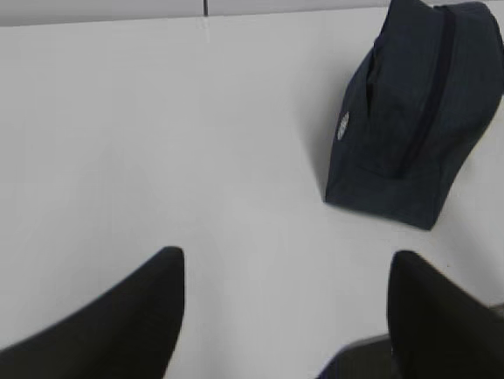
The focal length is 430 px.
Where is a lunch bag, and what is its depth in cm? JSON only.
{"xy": [420, 112], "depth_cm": 34.6}
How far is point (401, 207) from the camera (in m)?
0.433
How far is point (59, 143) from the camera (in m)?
0.499
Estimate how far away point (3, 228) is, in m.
0.416
